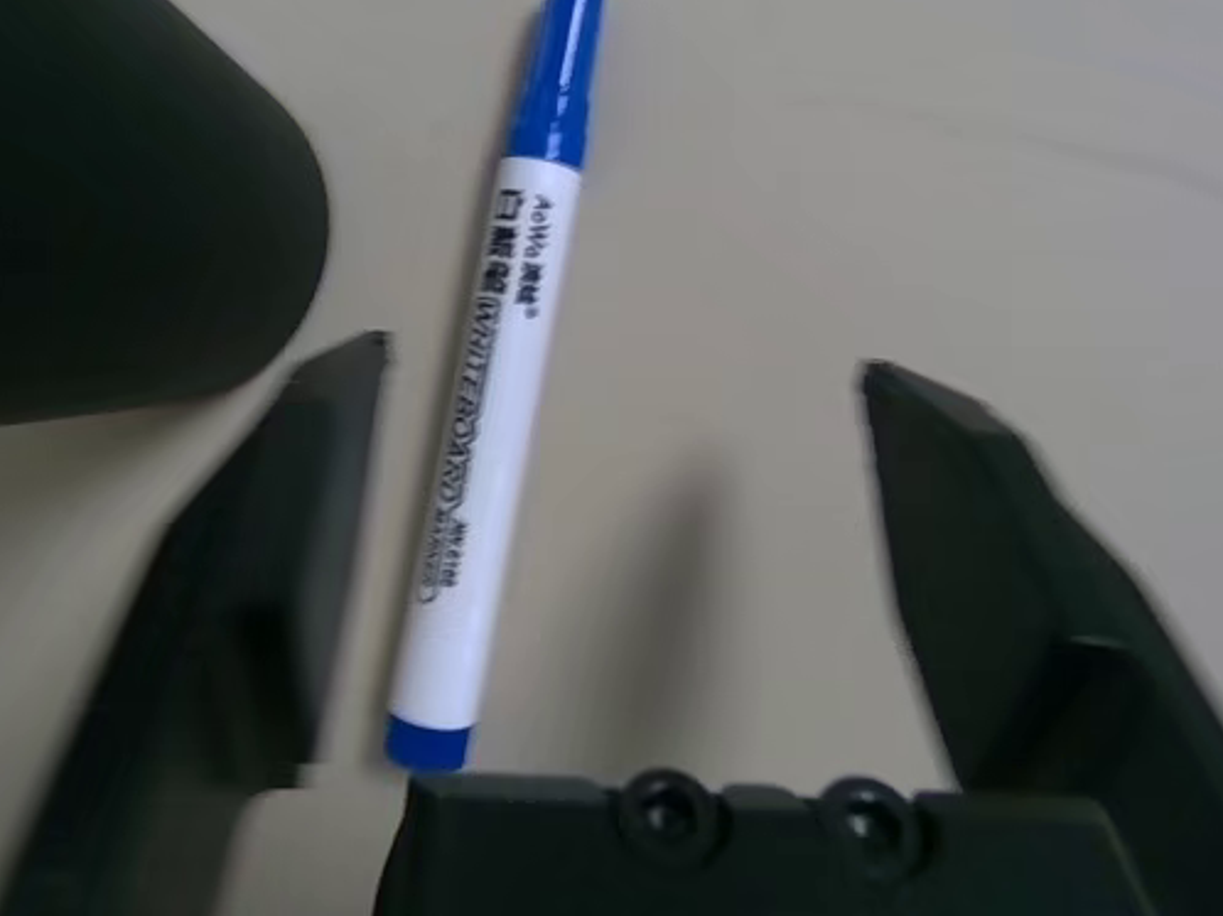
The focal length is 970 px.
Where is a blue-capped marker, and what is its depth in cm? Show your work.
Location: (504, 354)
Edge pixels: (456, 364), (541, 380)
Size in pixels = sqrt((541 - 456)^2 + (380 - 364)^2) = 86 px
Physical size: about 1.4 cm
Distance = focal length * physical size / size in pixels = 970 * 1.4 / 86 = 15.8 cm
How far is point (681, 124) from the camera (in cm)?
16.4
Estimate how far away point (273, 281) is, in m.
0.15
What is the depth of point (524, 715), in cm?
16.1
